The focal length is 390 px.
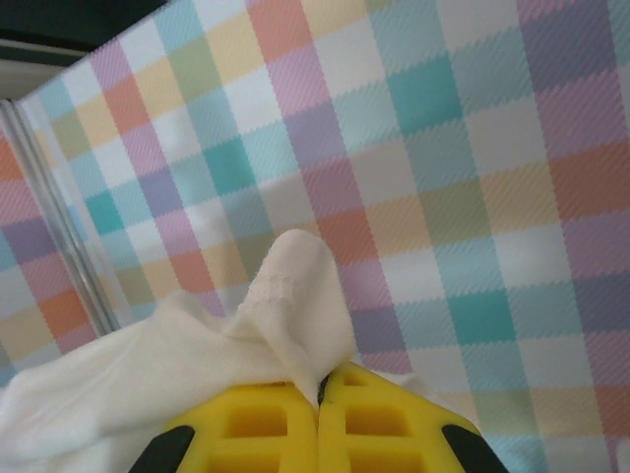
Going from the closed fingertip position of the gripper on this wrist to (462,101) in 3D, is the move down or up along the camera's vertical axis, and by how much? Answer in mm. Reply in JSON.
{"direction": "up", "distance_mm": 223}

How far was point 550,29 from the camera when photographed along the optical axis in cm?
46.9

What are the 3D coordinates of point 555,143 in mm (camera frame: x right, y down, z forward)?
(321, -124, 502)

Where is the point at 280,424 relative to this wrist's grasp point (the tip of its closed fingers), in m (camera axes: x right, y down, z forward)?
(-0.007, 0.000, -0.021)

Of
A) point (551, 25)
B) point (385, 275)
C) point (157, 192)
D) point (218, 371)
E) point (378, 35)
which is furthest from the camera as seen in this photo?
point (157, 192)

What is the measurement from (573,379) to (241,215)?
0.599 metres

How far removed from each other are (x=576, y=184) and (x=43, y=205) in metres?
1.000

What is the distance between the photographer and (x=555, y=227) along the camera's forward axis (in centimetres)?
53.1

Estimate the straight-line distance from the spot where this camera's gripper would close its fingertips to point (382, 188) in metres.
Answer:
0.534

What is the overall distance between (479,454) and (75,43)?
3418mm

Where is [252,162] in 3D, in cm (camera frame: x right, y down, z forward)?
(-10.1, -13.2, 67.3)

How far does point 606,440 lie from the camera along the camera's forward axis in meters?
0.588

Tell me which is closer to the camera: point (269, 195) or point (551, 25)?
point (551, 25)

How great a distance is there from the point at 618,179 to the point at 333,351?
0.571 meters

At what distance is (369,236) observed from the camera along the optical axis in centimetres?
63.4

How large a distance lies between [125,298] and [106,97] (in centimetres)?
44.2

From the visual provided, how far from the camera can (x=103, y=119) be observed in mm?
762

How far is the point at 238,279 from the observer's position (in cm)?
75.9

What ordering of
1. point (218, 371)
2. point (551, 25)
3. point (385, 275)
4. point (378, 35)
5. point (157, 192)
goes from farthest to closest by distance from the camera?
point (157, 192) > point (385, 275) > point (378, 35) > point (551, 25) > point (218, 371)

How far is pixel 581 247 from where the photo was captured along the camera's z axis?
1.727 ft

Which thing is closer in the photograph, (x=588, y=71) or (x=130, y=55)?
(x=588, y=71)

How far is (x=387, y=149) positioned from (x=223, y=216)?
0.328 m

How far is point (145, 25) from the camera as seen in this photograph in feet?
2.191

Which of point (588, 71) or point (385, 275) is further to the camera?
point (385, 275)

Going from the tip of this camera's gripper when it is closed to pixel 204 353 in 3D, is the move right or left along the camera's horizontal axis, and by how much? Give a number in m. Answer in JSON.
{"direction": "left", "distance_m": 0.023}

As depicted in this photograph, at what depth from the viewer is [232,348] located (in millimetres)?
78

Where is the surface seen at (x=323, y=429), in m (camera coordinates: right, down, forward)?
(0.002, 0.031, 0.063)
